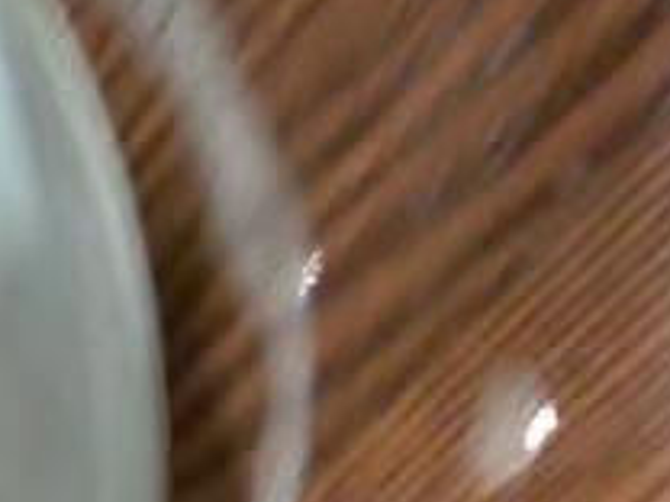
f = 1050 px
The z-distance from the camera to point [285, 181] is 11.0cm.
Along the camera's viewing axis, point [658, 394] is 10.9cm out.
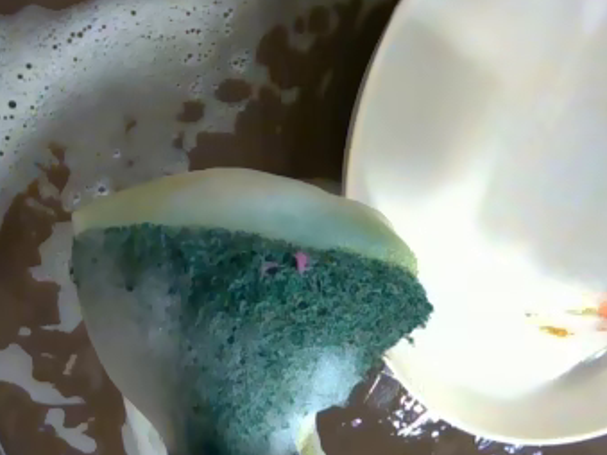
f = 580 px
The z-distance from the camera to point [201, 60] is 15.4cm.
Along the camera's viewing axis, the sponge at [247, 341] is 7.4cm out.
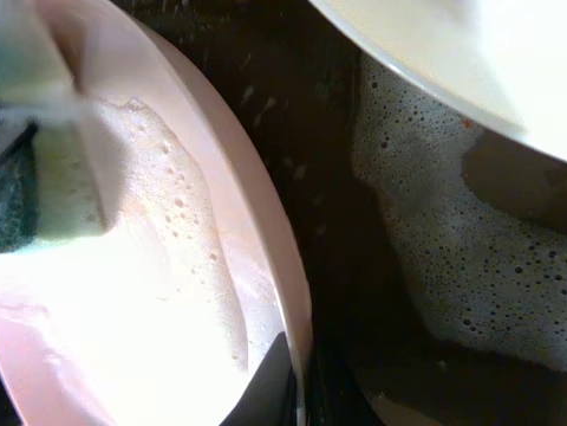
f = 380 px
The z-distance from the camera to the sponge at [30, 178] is 13.9cm.
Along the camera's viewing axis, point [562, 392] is 6.5cm out.
